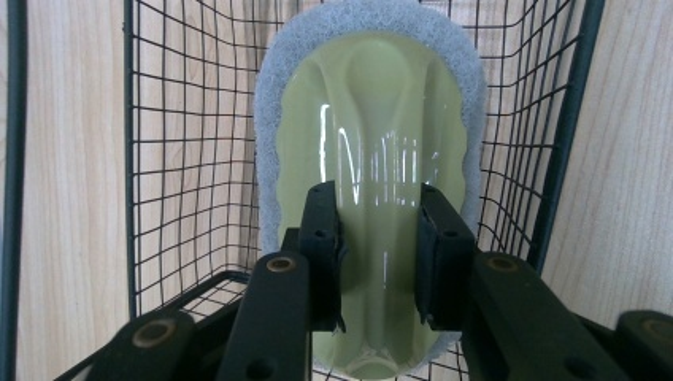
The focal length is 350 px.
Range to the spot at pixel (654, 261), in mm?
153 millimeters
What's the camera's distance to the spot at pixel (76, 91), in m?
0.241 meters
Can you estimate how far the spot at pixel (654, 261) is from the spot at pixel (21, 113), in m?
0.238 meters
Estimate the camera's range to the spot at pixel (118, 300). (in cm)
26.3 centimeters
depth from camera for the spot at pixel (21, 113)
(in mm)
87 millimeters
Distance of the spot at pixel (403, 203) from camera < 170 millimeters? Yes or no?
yes
